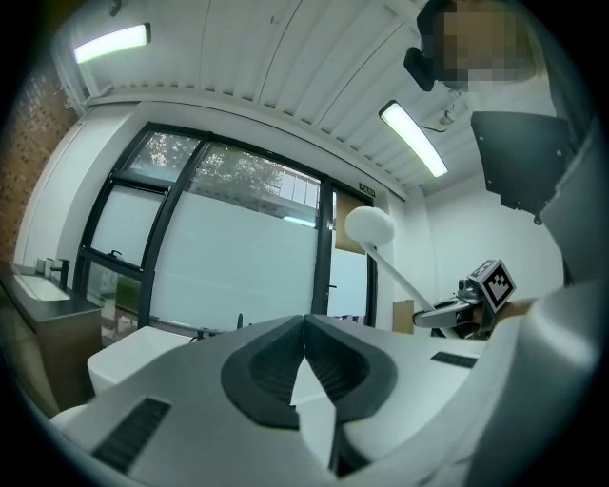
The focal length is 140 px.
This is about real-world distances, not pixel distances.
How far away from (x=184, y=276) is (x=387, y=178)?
3.127m

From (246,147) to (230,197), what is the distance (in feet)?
2.561

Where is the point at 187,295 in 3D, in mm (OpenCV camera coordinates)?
(-1127, 536, 1091)

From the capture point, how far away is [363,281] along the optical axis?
6.635 ft

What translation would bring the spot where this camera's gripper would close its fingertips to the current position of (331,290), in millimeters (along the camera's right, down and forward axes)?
(310, 596, 1629)

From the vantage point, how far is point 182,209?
1224mm

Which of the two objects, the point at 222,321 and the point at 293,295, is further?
the point at 293,295

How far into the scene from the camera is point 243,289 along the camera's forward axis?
1346 mm

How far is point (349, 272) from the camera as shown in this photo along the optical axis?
1932mm

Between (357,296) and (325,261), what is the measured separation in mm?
730

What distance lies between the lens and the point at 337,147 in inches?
68.85

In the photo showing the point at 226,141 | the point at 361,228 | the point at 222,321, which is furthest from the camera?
the point at 226,141

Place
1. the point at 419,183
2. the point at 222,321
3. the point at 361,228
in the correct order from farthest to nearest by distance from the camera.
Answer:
the point at 419,183
the point at 222,321
the point at 361,228

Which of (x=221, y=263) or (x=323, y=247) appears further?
(x=323, y=247)

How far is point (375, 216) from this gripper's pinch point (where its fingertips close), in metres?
0.239

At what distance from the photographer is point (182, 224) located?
1.201 m

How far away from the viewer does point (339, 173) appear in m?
2.136

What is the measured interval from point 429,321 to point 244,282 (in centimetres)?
148.3

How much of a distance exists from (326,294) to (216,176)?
6.392 ft

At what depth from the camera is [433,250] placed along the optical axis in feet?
6.597

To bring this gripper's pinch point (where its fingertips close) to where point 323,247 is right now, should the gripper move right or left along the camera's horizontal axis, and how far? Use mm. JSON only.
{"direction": "right", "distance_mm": 204}

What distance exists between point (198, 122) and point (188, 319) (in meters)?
2.303

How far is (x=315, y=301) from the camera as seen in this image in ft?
5.293

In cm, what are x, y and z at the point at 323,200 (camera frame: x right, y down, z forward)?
(23.9, -56.2, 201.7)

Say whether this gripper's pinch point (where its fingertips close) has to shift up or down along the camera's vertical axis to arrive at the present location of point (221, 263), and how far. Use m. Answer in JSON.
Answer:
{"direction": "down", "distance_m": 0.195}

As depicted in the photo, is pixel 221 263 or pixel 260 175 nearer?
pixel 221 263

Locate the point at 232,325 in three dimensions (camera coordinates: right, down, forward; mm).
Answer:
(-729, 859, 1207)
